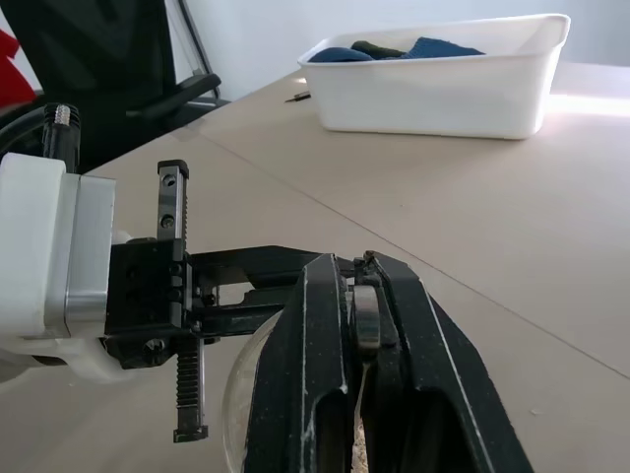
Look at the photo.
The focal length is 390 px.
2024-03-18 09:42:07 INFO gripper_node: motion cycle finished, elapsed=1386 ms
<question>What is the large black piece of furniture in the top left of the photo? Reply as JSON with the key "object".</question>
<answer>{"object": "chair"}</answer>
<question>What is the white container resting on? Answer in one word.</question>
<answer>Table</answer>
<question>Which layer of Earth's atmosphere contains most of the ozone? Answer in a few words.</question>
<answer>The stratosphere</answer>
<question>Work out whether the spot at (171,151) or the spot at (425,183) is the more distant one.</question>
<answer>The spot at (171,151).</answer>
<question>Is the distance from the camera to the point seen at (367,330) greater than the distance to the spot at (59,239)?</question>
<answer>No.</answer>
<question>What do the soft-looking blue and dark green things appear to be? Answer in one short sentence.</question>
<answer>They look like pieces of cloth.</answer>
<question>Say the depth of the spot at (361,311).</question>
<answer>Roughly 6.6 cm.</answer>
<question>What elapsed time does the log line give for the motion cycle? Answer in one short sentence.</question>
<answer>The elapsed time was 1386 ms.</answer>
